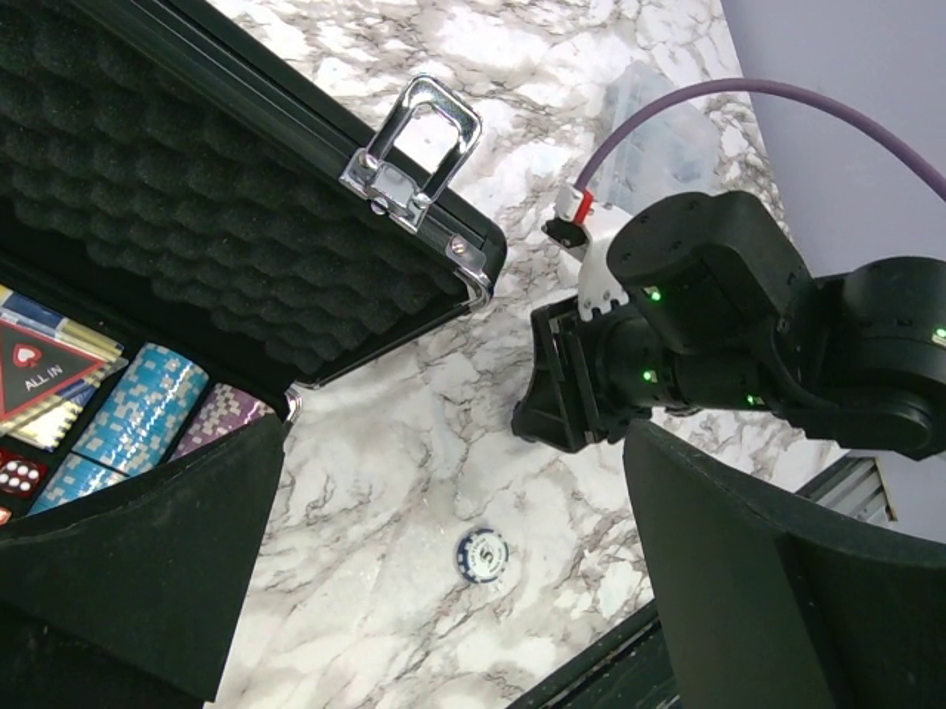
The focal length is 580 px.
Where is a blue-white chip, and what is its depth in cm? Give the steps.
Pixel: (484, 550)
Edges: (483, 528), (483, 582)
Apparent span = 582 - 528 = 54 px
Real span ≈ 4.2 cm
Distance from the camera = focal length * real span / apparent span = 580 * 4.2 / 54 = 45.1 cm
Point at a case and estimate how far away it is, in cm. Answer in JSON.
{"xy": [198, 207], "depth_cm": 23.5}
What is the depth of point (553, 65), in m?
0.579
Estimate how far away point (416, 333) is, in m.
0.248
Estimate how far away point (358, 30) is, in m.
0.466
